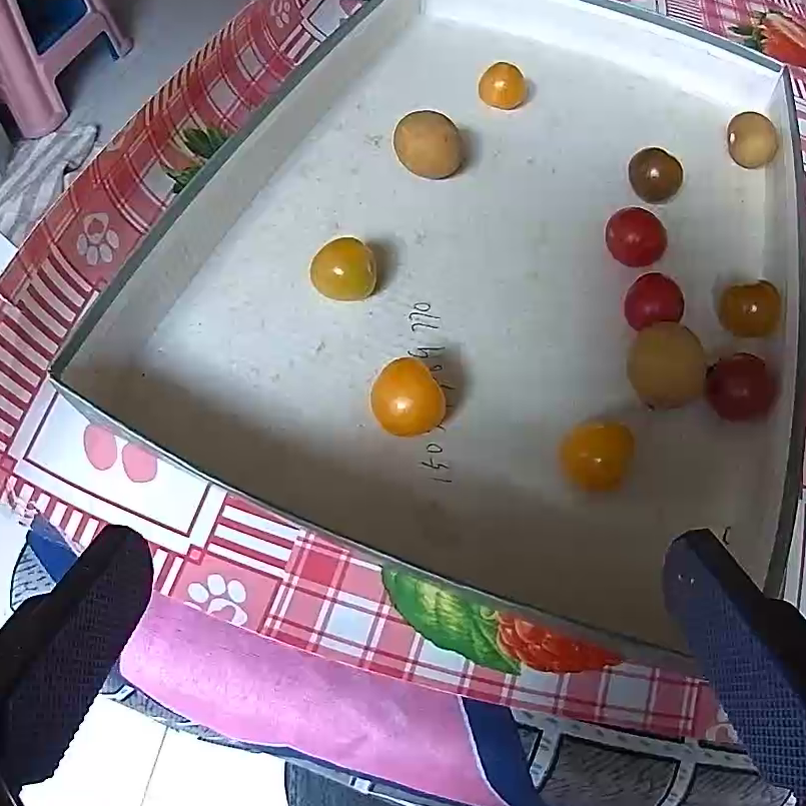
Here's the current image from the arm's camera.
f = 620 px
Up or down in the image: which way must the white tray at (211, 352) move to reach the round brown fruit at (424, 140)? up
Based on the image, is the round brown fruit at (424, 140) less than 2 in across? Yes.
which direction does the white tray at (211, 352) have to move sideways to be centered in the pic? right
